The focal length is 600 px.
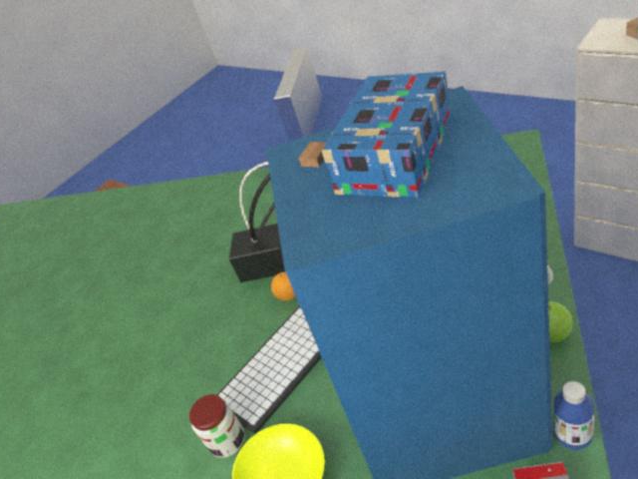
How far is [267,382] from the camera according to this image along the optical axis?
119.3 centimetres

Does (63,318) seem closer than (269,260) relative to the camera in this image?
No

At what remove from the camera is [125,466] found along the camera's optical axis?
3.788 ft

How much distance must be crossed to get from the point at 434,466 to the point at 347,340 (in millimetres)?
348

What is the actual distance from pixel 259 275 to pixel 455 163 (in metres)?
0.808

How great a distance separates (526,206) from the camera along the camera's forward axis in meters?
0.639

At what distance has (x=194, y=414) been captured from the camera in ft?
3.508

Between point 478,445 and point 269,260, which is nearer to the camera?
point 478,445

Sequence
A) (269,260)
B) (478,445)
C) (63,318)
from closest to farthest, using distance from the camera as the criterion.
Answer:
(478,445)
(269,260)
(63,318)

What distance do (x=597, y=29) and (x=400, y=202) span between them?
64.76 inches

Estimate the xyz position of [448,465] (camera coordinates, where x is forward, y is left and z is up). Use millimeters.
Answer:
(951, -202, -354)

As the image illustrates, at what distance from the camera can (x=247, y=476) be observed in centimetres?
105.5

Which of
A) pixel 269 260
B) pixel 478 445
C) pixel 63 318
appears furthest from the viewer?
pixel 63 318

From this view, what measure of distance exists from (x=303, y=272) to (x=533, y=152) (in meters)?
1.074

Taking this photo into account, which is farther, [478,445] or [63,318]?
[63,318]

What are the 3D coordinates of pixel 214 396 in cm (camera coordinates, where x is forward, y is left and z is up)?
(108.7, 18.9, -28.5)

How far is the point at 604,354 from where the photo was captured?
2.072m

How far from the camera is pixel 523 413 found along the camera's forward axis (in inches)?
34.97

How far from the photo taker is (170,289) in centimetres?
150.9

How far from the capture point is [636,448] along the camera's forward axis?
1.819 metres

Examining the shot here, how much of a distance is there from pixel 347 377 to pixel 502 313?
210mm

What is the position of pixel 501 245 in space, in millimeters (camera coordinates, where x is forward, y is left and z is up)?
(670, -201, -7)

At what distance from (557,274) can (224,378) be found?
71.2 cm
